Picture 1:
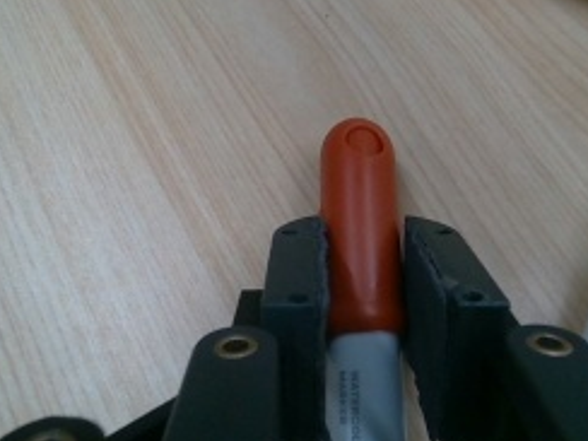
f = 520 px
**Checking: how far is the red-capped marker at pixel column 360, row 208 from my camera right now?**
The red-capped marker at pixel column 360, row 208 sits about 9.3 cm away.

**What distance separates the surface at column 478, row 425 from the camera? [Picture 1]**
That's 7.5 cm.

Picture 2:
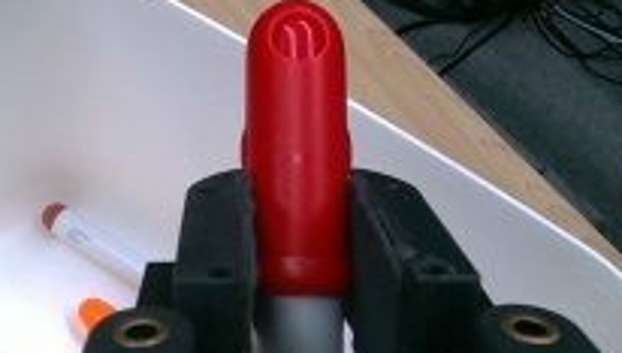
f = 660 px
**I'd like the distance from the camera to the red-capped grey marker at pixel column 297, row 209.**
Depth: 10.3 cm.

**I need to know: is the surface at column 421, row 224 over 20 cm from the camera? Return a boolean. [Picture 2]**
false

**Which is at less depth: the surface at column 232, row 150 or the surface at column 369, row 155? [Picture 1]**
The surface at column 369, row 155, it seems.

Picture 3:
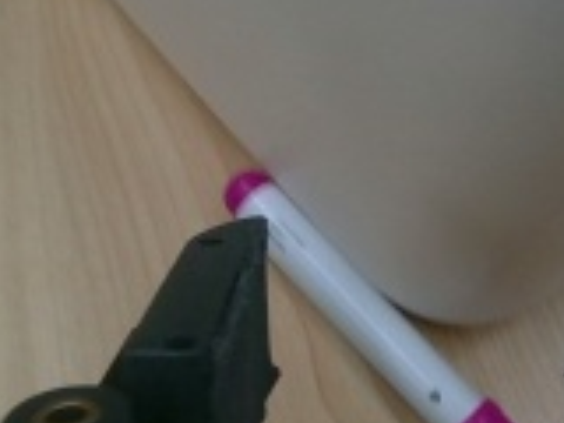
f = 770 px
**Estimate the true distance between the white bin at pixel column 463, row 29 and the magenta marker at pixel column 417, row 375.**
My estimate is 10.5 cm.

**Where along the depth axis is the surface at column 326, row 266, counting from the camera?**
The camera is 20.0 cm from the surface at column 326, row 266.

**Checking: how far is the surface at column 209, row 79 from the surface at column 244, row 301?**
It's about 13.2 cm.

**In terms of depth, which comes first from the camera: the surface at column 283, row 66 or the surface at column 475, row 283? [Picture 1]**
The surface at column 475, row 283, it seems.

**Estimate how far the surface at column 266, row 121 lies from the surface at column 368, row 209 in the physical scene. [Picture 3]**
Just about 3.7 cm.

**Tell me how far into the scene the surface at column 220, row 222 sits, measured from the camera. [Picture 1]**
The camera is 12.0 cm from the surface at column 220, row 222.

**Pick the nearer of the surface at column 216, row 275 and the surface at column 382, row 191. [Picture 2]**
the surface at column 216, row 275

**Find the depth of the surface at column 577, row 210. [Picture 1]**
Maybe 11.7 cm.

